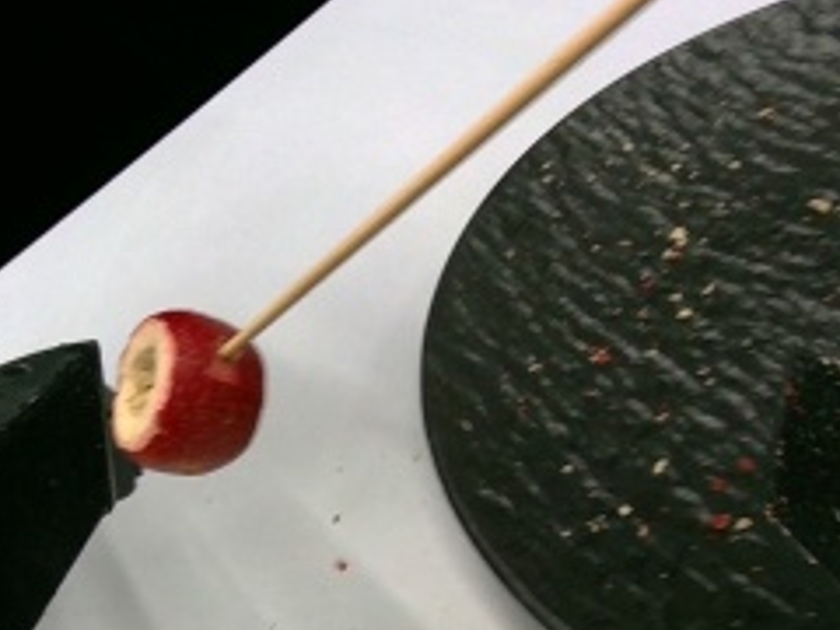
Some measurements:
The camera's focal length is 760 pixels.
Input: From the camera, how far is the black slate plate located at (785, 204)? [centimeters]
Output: 18.6 cm
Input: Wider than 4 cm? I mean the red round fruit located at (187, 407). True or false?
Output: false
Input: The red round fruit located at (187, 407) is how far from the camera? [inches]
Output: 5.6 in
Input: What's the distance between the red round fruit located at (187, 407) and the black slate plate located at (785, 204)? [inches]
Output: 5.9 in
